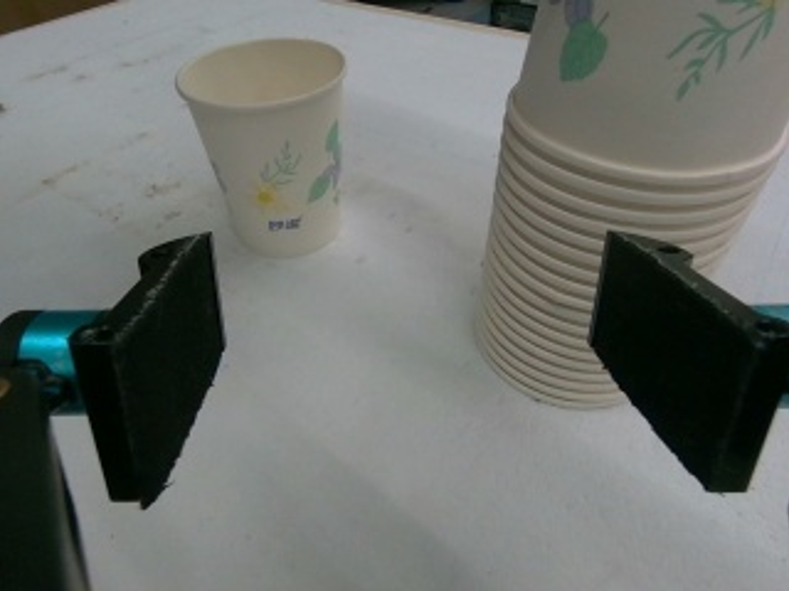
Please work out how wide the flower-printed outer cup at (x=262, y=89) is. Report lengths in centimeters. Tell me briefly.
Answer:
The flower-printed outer cup at (x=262, y=89) is roughly 5.7 cm across.
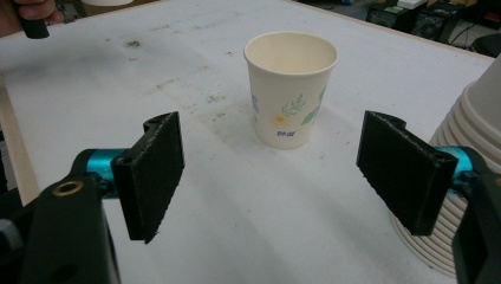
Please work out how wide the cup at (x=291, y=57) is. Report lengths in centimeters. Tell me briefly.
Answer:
The cup at (x=291, y=57) is roughly 5.7 cm across.
